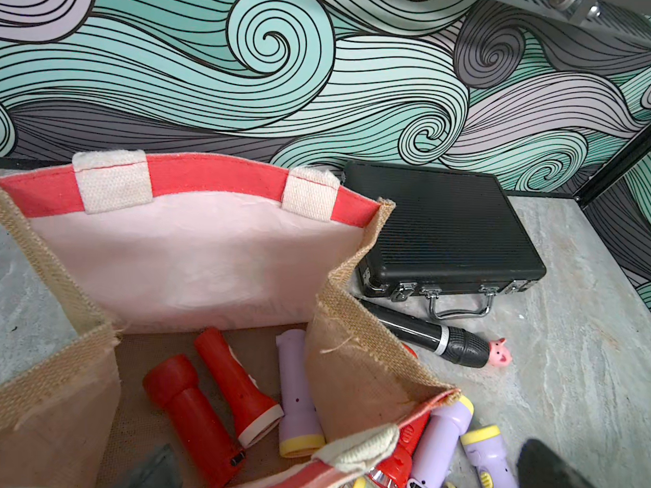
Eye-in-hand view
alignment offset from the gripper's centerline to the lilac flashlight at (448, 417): Right: 118 mm / down: 253 mm
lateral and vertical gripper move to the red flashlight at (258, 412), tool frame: Left: 86 mm / down: 194 mm
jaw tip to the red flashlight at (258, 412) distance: 275 mm
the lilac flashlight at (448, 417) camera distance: 405 mm
